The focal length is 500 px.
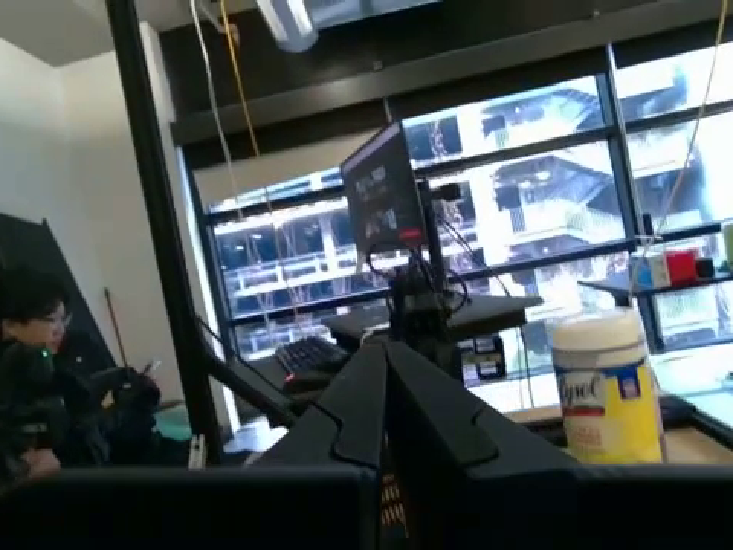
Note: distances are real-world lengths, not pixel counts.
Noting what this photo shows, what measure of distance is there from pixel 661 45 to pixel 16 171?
436.9cm

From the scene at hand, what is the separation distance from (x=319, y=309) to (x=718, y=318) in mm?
2695

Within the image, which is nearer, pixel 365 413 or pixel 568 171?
pixel 365 413

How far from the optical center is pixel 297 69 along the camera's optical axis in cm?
358.3

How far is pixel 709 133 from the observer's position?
3544mm

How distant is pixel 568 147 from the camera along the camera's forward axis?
143.50 inches

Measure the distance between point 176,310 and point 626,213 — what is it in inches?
141.84

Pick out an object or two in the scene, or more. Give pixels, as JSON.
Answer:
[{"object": "person", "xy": [29, 301]}]

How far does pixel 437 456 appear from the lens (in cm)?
6.7

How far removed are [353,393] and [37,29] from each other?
13.526 ft

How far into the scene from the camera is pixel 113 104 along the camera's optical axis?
11.221 feet

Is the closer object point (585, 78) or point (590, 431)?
point (590, 431)

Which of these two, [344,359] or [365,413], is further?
[344,359]

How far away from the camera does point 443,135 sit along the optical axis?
3680 millimetres

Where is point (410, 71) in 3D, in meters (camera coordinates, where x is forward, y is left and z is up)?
(3.511, -0.299, 1.432)

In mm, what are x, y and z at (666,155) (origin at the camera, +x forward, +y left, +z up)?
(3578, -2100, 842)

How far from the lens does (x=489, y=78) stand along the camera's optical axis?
11.848 feet

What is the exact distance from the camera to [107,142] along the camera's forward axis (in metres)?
3.42
